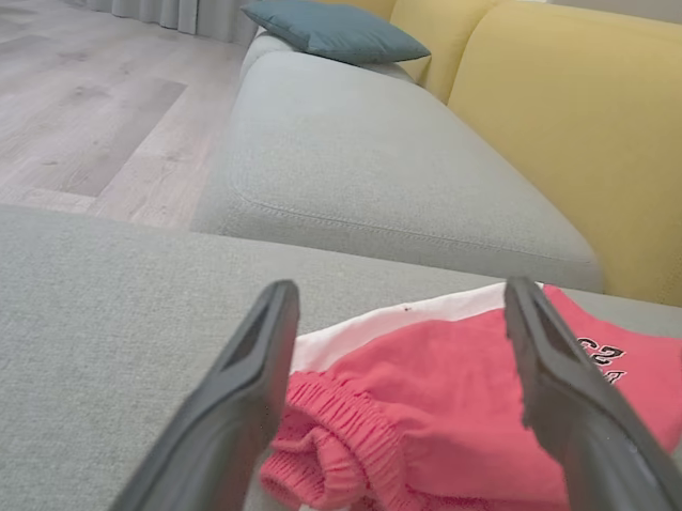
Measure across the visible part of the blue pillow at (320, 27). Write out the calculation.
Physical span: about 65.2 cm
Edge pixels: (242, 9), (429, 53)
Span in pixels = sqrt((429 - 242)^2 + (53 - 9)^2) = 192 px
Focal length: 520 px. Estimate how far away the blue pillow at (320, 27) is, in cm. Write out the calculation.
Depth = focal length * physical span / span in pixels = 520 * 65.2 / 192 = 176.6 cm
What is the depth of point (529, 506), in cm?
21.9
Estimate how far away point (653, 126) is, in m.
0.76
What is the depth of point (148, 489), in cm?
6.1
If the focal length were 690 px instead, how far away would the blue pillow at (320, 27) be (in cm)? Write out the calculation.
Depth = focal length * physical span / span in pixels = 690 * 65.2 / 192 = 234.3 cm
